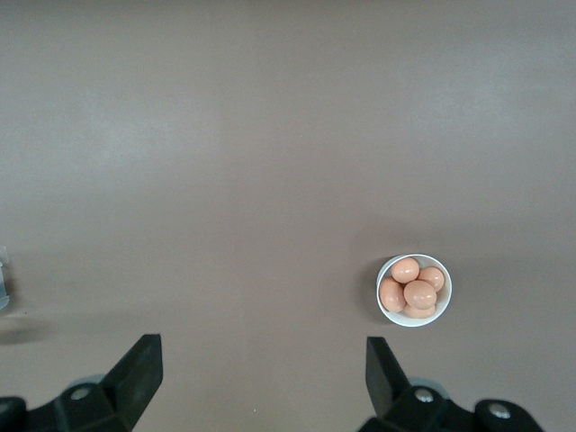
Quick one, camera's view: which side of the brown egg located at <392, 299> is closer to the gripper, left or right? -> Left
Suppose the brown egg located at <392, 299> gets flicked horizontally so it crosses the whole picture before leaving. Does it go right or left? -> Left
